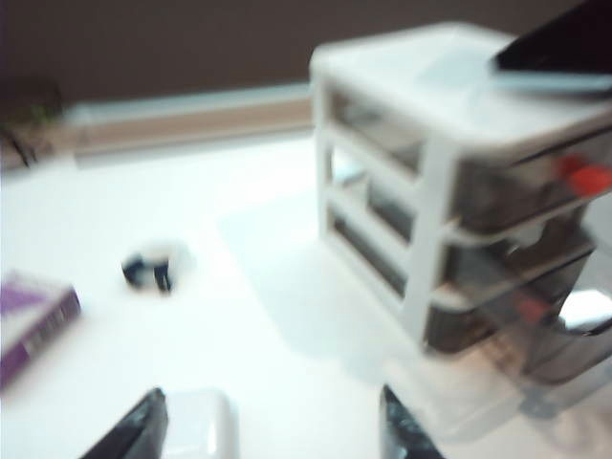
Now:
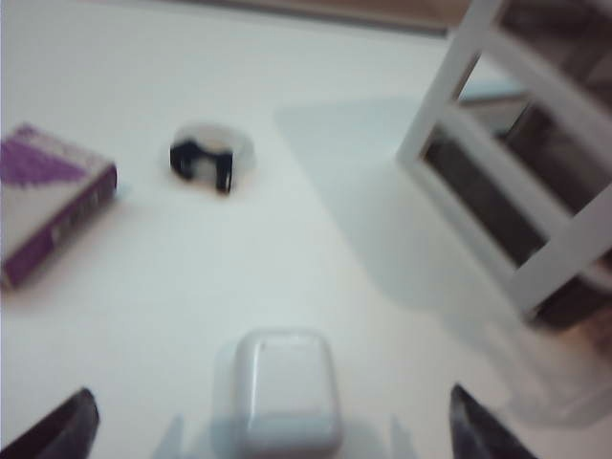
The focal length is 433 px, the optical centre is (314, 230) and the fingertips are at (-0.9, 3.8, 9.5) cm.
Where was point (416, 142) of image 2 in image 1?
[322, 219]
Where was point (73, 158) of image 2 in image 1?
[42, 288]
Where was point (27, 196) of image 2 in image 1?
[6, 321]
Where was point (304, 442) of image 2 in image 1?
out of view
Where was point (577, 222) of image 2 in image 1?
[412, 254]
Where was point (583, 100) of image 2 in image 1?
[388, 165]
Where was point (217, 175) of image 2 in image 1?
[158, 279]
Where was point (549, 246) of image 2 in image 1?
[409, 280]
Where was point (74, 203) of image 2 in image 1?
[40, 321]
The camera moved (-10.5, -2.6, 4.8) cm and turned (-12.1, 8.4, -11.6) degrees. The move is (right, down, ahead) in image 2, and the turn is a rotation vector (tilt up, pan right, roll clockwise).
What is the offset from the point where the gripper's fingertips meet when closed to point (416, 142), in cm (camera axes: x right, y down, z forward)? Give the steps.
Match in image 1: (322, 219)
Lens distortion: small
Without the rotation = (322, 219) rotated by (12.1, -8.4, 11.6) degrees = (269, 121)
Disparity in x = 269 - 416 = -147 px
Pixels from centre = 269 - 314 = -45 px
Depth = (focal length * move right - pixels from centre * move ahead) / disparity = (433 * (-10.5) - (-45) * 4.8) / (-147) = (-4546.5 - (-216)) / (-147) = -4330.5 / (-147) = 29.5 cm
Right of the camera = (x - centre x) * depth / focal length = (416 - 314) * 29.5 / 433 = 6.9 cm
Down from the camera = (y - centre y) * depth / focal length = (142 - 230) * 29.5 / 433 = -6.0 cm
From the fingertips = (right, down, depth) - fingertips = (6.9, -6.0, 29.5) - (-0.9, 3.8, 9.5) = (7.8, -9.8, 20.0) cm
Between the fingers? no
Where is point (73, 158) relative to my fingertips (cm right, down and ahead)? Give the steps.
Match in image 1: (42, 288)
Lens distortion: small
Without the rotation = (42, 288) rotated by (12.1, -8.4, 11.6) degrees = (-56, 128)
Disparity in x = -56 - 73 = -129 px
Pixels from centre = -56 - 314 = -370 px
Depth = (focal length * move right - pixels from centre * move ahead) / disparity = (433 * (-10.5) - (-370) * 4.8) / (-129) = (-4546.5 - (-1776)) / (-129) = -2770.5 / (-129) = 21.5 cm
Right of the camera = (x - centre x) * depth / focal length = (73 - 314) * 21.5 / 433 = -12.0 cm
Down from the camera = (y - centre y) * depth / focal length = (158 - 230) * 21.5 / 433 = -3.6 cm
From the fingertips = (right, down, depth) - fingertips = (-12.0, -3.6, 21.5) - (-0.9, 3.8, 9.5) = (-11.1, -7.4, 12.0) cm
Between the fingers? no
